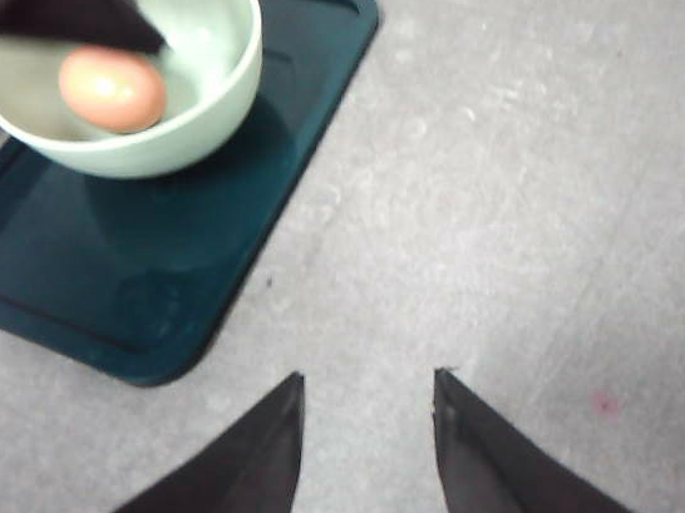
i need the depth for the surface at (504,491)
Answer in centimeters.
Its depth is about 7.7 centimeters.
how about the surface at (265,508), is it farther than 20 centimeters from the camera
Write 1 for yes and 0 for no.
0
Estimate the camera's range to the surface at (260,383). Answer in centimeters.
It's roughly 25.1 centimeters from the lens.
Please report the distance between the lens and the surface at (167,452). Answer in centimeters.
The camera is 24.1 centimeters from the surface at (167,452).
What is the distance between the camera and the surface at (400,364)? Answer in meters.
It's 0.249 meters away.
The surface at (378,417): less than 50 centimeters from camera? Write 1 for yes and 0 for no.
1
